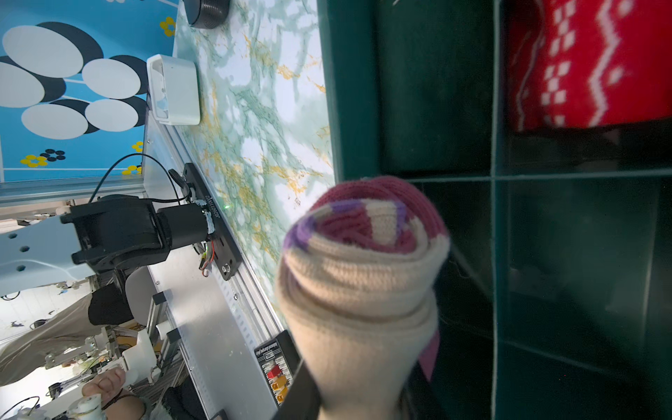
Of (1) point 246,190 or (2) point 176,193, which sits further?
(2) point 176,193

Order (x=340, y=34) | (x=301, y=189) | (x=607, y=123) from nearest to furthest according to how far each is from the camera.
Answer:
1. (x=607, y=123)
2. (x=340, y=34)
3. (x=301, y=189)

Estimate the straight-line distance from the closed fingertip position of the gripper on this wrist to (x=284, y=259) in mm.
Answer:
45

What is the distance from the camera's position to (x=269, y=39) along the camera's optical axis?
0.249m

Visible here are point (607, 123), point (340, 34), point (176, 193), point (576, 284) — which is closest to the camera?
point (607, 123)

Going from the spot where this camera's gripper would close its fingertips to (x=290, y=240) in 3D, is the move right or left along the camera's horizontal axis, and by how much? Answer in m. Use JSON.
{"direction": "left", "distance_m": 0.018}

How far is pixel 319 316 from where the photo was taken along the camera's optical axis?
63 millimetres

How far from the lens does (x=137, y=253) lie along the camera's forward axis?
31.3 centimetres

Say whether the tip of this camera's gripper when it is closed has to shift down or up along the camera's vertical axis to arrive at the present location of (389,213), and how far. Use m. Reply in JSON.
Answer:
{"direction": "up", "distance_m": 0.048}

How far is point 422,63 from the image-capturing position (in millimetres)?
109

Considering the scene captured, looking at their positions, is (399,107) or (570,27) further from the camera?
(399,107)

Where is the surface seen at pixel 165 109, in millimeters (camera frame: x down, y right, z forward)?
(-139, -296, 365)

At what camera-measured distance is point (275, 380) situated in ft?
1.048

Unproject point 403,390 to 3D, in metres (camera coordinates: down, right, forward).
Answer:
(0.046, 0.013, 0.062)

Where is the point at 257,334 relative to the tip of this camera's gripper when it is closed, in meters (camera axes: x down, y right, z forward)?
(0.145, -0.154, 0.279)

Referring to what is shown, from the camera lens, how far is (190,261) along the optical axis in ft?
1.668

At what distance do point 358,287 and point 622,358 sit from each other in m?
0.166

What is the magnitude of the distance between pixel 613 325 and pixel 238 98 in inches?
15.19

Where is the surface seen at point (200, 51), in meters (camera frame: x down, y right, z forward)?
(-0.208, -0.225, 0.341)

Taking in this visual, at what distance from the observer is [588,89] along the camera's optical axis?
0.078 m

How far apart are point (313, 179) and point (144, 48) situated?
1.558ft

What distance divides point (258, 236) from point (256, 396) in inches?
11.65

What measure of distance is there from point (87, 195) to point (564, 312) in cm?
85.9

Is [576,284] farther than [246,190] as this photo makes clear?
No

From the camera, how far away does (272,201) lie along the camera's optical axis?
295 millimetres

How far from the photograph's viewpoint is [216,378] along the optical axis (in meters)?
0.533
